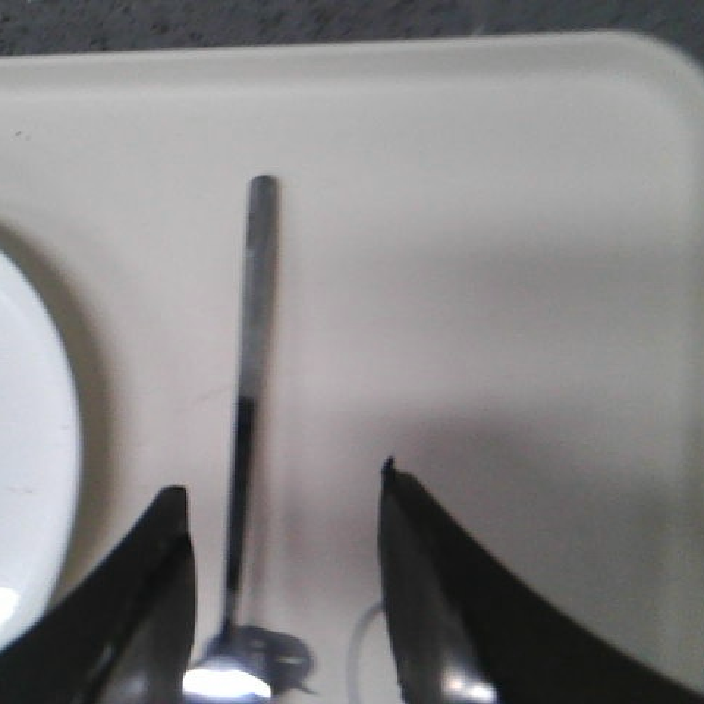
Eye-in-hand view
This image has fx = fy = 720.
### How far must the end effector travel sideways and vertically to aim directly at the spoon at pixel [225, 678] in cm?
1.7 cm left, 8.7 cm down

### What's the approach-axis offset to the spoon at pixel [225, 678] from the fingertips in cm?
5.5 cm

